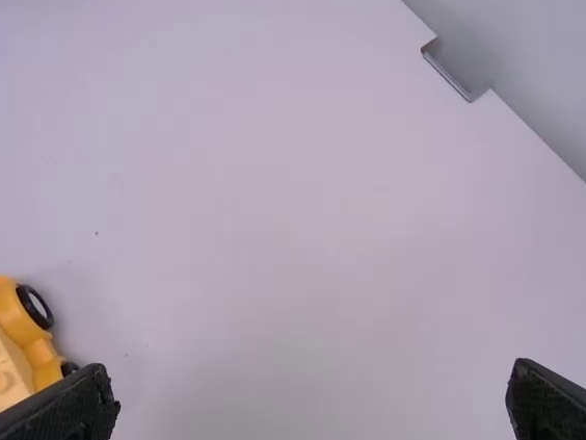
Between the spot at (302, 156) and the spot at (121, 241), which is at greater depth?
the spot at (302, 156)
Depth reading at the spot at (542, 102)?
approx. 347 mm
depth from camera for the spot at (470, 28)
approx. 361 mm
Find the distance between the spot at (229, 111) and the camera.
approx. 297 mm
